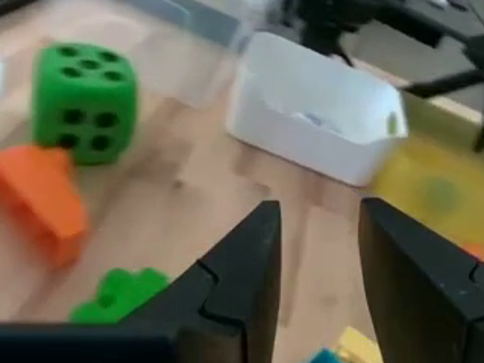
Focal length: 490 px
In the image, should the orange block at (29,187) move up or down to reach the yellow studded block at (357,350)?
down
Toward which side of the frame must the orange block at (29,187) be moved to get to the yellow studded block at (357,350)? Say left or right.
right
Across the image, toward the green die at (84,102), which way does the yellow studded block at (357,350) need to go? Left or right?
left
Which vertical direction in the frame gets the green die over to the yellow studded block at (357,350)?
down
Does the green die measure wider than 100 millimeters?
No
